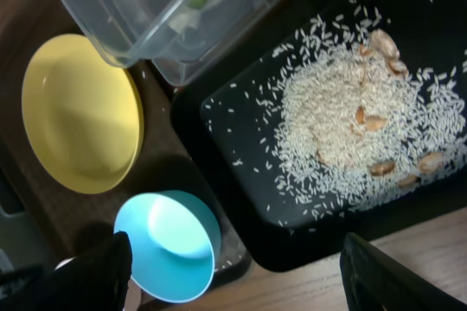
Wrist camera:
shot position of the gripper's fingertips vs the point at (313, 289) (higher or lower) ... higher
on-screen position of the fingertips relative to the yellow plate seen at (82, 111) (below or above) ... below
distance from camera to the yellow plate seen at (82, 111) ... 34.4 cm
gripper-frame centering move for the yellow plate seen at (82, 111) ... 18.7 cm left; 2.3 cm down
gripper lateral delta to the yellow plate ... 18.7 cm left
